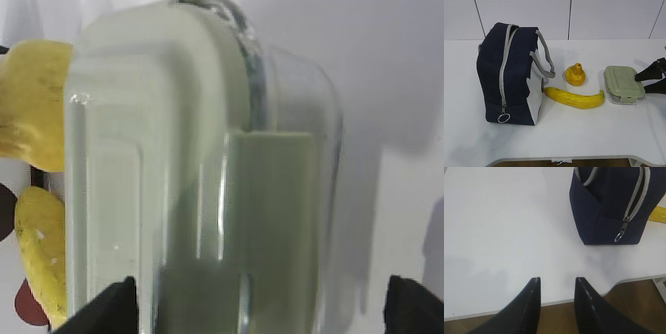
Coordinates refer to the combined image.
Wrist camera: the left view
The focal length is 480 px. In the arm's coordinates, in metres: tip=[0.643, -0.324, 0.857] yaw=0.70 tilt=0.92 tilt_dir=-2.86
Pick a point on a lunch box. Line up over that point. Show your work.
Lunch box: at (202, 236)
Going straight down, the gripper lands at: (258, 309)
Offset right in the image ≈ -0.003 m
Offset up in the image ≈ 0.020 m
Image right, in the arm's axes = (cos(yaw), sin(yaw)) = (cos(0.70), sin(0.70)) = (0.765, 0.644)
Image up, in the arm's axes = (-sin(yaw), cos(yaw)) = (-0.644, 0.765)
Move = offset right · image right + offset up · image up = -0.003 · (0.765, 0.644) + 0.020 · (-0.644, 0.765) = (-0.015, 0.013) m
New position = tip + move = (0.643, -0.324) + (-0.015, 0.013) = (0.628, -0.311) m
Length of the move = √((-0.015)² + 0.013²) = 0.01985 m
Lined up before moving (within 0.02 m)? 0.01985 < 0.02, so yes
